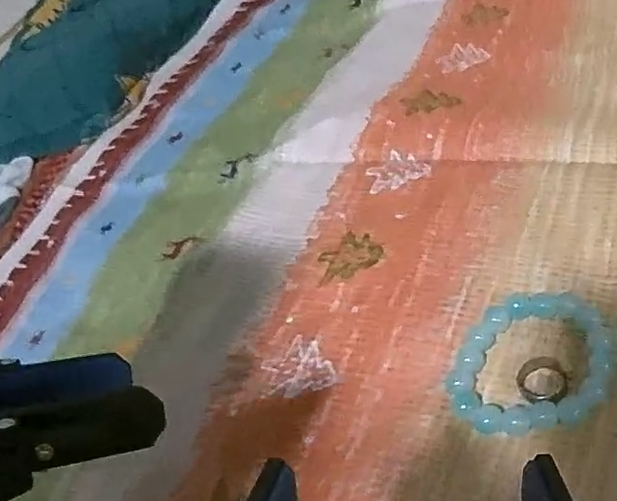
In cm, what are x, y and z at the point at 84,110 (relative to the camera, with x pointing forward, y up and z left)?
(67.9, 18.4, 28.9)

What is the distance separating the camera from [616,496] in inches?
6.41

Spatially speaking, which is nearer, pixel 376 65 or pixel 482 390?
pixel 482 390

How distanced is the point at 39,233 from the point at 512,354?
1.708 ft

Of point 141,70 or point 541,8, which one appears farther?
point 141,70

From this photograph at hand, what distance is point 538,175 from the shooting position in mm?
286

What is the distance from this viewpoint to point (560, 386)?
7.97 inches

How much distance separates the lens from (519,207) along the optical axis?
276 millimetres

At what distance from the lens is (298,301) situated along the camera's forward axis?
306 mm

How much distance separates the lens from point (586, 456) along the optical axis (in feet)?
0.59

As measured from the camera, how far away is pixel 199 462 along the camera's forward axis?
0.862 ft

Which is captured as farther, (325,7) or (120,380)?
(325,7)

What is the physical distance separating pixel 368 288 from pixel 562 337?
10.4 centimetres

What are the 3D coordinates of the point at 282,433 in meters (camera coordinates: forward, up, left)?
(0.252, -0.083, 0.013)

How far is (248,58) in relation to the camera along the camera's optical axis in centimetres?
60.2

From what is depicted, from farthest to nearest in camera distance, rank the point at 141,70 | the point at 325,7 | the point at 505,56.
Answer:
the point at 141,70, the point at 325,7, the point at 505,56

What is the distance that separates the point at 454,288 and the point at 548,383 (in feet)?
0.23

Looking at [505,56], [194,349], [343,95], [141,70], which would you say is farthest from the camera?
[141,70]

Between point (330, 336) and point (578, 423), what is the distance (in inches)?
5.03

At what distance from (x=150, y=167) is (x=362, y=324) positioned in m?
0.33

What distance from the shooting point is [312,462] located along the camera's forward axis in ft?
0.77

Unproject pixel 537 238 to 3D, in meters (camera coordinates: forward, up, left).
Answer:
(0.258, 0.008, -0.108)

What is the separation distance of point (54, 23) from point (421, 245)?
2.682 feet
